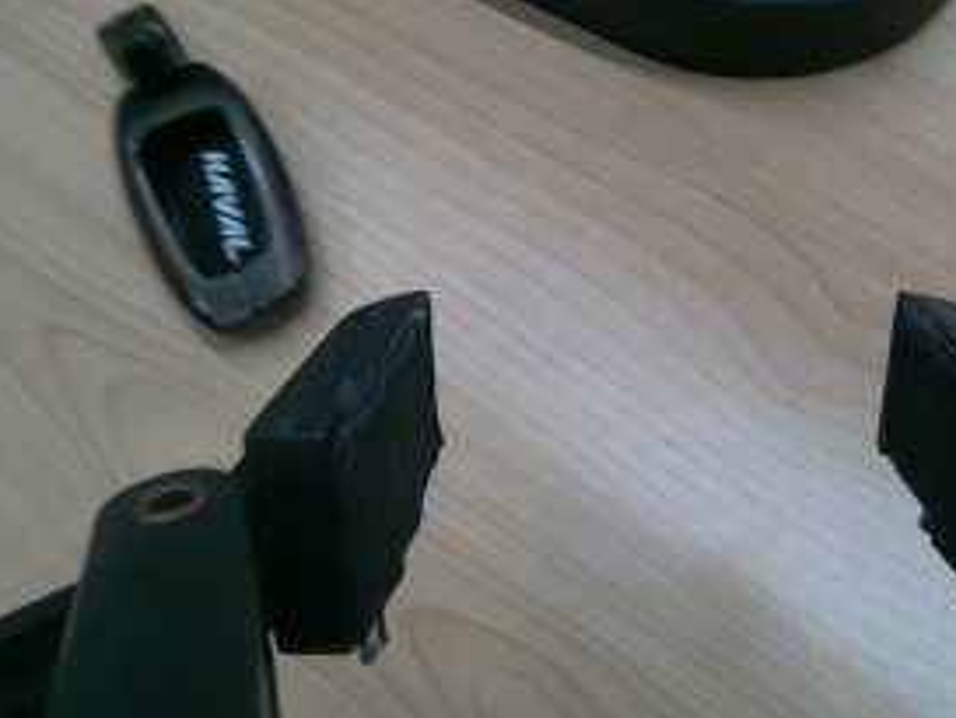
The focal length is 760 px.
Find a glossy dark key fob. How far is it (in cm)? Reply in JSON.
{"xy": [201, 162], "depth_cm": 20.6}
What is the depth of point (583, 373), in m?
0.19
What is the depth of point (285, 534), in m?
0.07
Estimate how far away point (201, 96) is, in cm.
21.3
